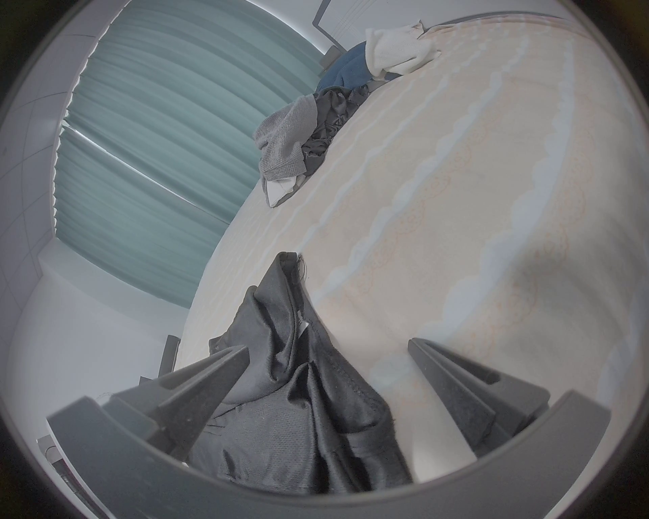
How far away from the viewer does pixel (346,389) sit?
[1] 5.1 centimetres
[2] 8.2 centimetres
2
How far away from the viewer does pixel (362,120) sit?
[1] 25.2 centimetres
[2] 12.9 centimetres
1
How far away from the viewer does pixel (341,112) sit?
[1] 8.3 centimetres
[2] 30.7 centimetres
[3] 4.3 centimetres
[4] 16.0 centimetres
2
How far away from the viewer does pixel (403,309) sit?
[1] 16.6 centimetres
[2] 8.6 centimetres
2
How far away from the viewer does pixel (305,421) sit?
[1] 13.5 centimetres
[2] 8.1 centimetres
2
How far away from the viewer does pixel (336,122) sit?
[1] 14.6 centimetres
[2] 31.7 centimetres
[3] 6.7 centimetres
2
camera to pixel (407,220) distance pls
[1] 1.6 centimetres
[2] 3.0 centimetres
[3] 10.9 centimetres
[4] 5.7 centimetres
3
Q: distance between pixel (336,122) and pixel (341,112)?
2.8 centimetres.
